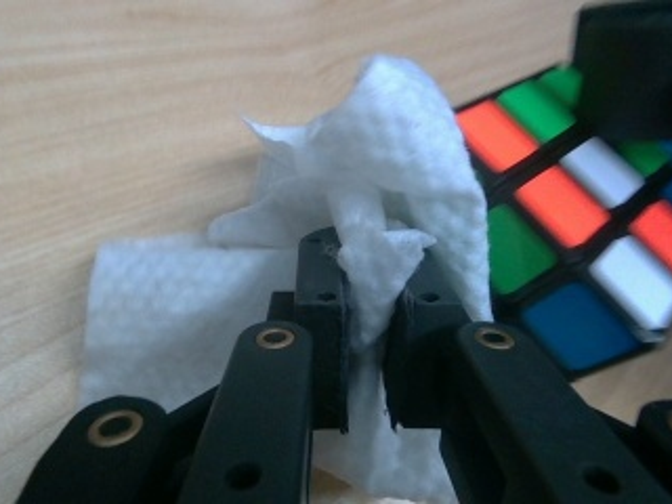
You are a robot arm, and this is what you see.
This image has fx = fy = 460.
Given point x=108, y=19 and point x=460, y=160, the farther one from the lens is point x=108, y=19.
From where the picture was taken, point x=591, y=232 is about 89 mm away.
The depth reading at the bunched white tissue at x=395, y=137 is 79 mm.
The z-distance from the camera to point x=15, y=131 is 119 mm.
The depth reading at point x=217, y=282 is 96 mm.
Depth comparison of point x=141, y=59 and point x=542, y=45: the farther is point x=542, y=45.
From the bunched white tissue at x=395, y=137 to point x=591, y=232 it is 43 mm.
